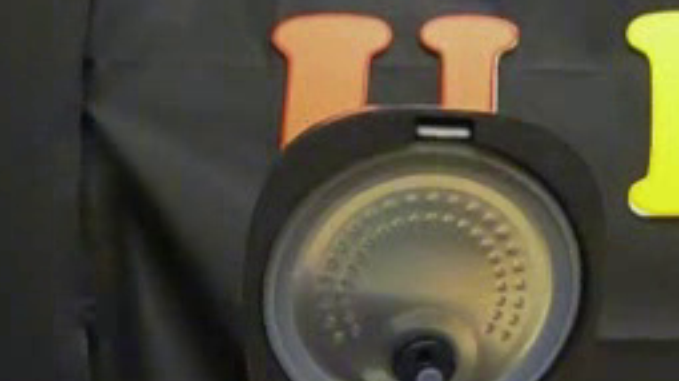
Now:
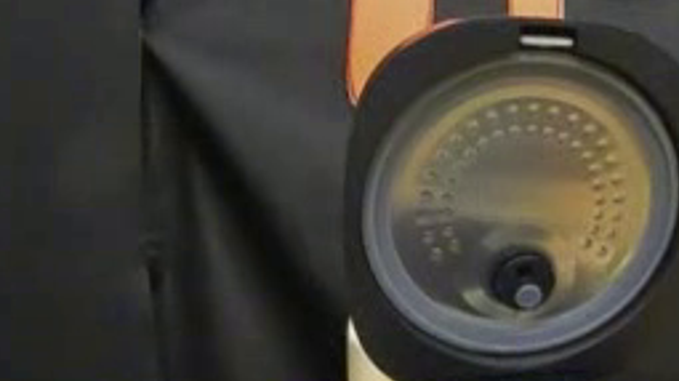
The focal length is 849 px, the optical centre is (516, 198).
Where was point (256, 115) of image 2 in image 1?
[192, 183]
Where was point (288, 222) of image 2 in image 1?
[221, 289]
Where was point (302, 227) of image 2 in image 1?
[234, 295]
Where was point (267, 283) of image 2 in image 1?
[200, 348]
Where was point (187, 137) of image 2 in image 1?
[125, 201]
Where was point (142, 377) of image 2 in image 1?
out of view
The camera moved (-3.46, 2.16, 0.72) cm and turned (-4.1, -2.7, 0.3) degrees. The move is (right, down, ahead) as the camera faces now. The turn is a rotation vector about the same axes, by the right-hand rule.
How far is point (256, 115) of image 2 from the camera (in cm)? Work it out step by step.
Match in image 1: (192, 183)
Lens distortion: too large to triangulate
Estimated depth ≈ 98.7 cm
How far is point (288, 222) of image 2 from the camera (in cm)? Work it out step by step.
Match in image 1: (221, 289)
Lens distortion: too large to triangulate
Estimated depth ≈ 97.5 cm
